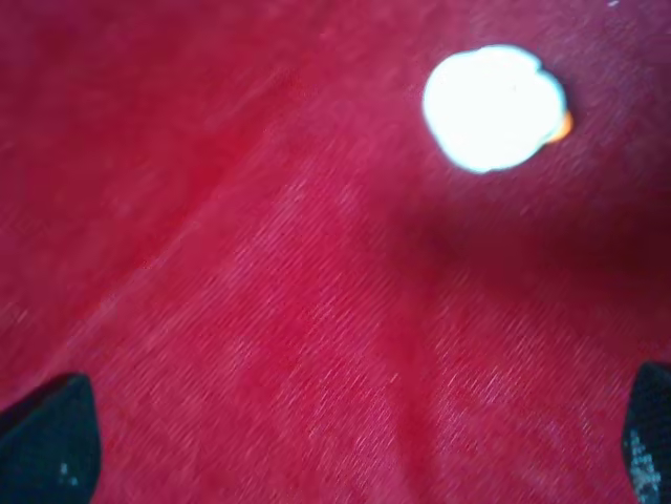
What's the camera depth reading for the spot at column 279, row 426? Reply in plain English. About 26.4 cm.
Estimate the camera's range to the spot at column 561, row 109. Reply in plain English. Looks like 24.3 cm.
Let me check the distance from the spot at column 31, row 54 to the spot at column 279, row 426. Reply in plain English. That's roughly 18.6 cm.
